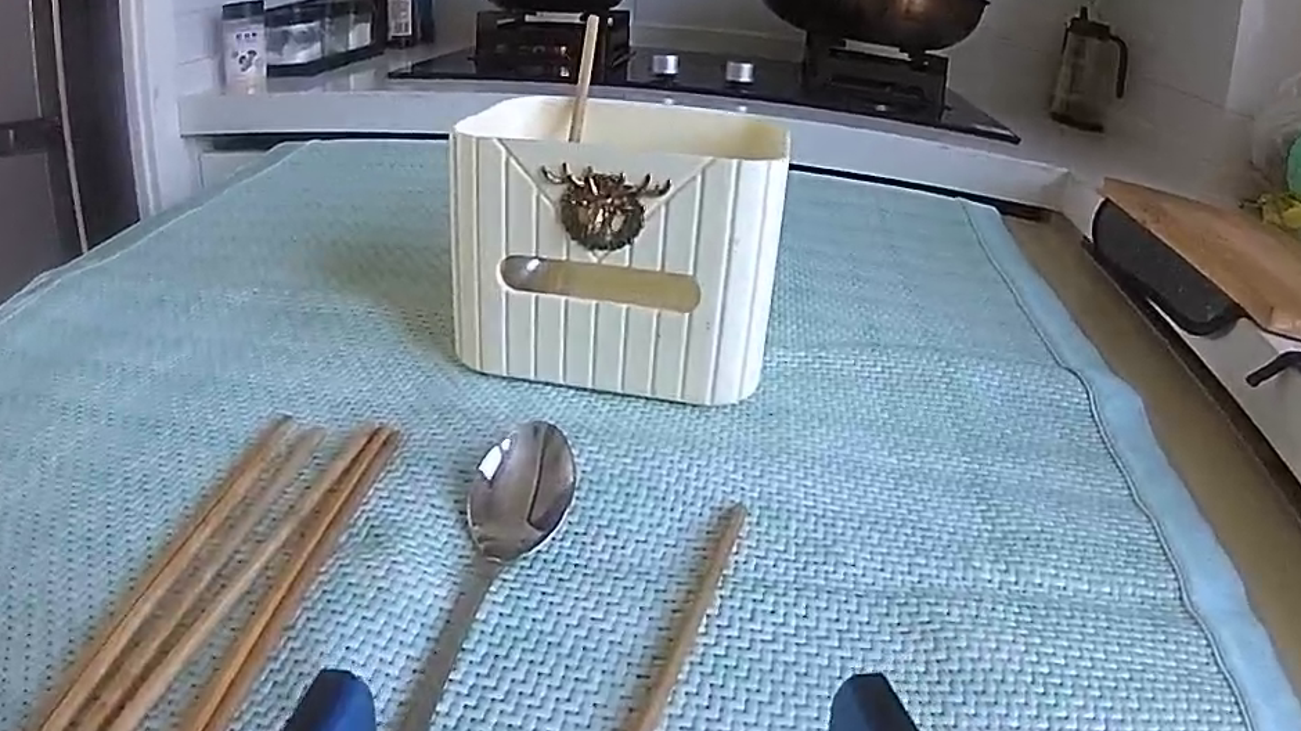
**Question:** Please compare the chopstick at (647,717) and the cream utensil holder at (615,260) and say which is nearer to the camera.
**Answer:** the chopstick

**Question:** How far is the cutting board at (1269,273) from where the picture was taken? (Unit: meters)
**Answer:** 0.455 m

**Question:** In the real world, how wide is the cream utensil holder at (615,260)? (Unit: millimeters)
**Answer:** 153 mm

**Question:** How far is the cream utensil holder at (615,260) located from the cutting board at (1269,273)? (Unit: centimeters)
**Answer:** 47.6 cm

